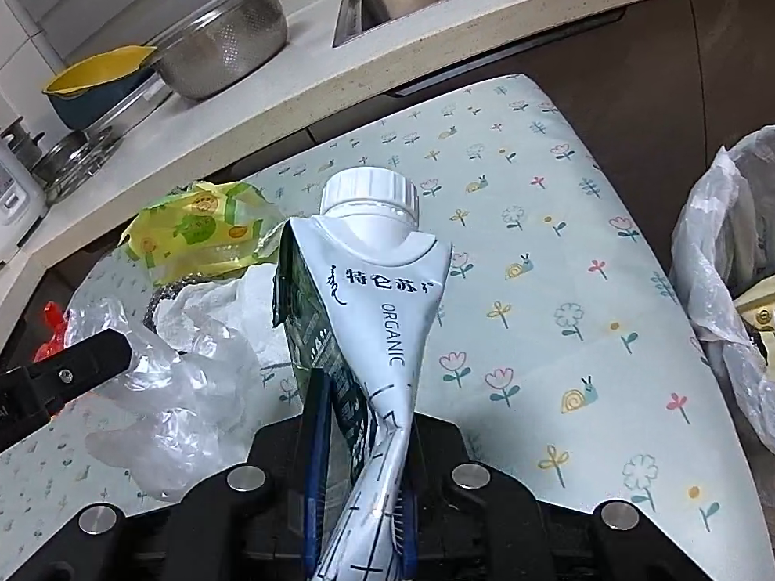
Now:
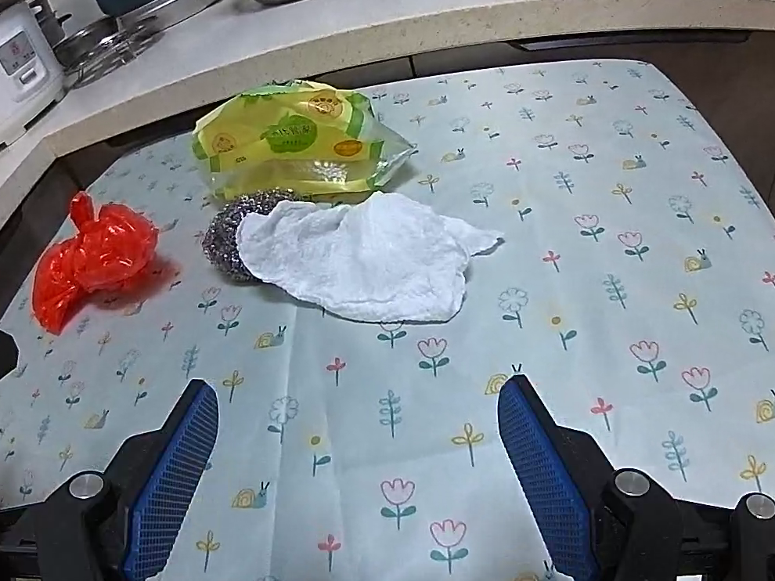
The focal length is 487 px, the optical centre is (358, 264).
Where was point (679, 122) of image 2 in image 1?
[531, 129]
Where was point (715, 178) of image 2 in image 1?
[556, 177]
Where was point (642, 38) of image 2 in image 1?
[512, 51]
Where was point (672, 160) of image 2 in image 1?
[514, 172]
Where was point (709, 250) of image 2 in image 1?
[533, 253]
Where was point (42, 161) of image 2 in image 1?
[35, 274]
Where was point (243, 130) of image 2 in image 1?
[158, 232]
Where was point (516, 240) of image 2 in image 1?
hidden
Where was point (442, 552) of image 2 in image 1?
hidden
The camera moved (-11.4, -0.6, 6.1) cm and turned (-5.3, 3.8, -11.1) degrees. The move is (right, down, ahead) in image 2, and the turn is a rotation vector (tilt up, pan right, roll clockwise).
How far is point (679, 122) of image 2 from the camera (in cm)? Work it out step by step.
Match in image 1: (531, 129)
Lens distortion: too large to triangulate
Depth ≈ 31.4 cm
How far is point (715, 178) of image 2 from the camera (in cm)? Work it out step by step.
Match in image 1: (556, 177)
Lens distortion: too large to triangulate
Depth ≈ 26.6 cm
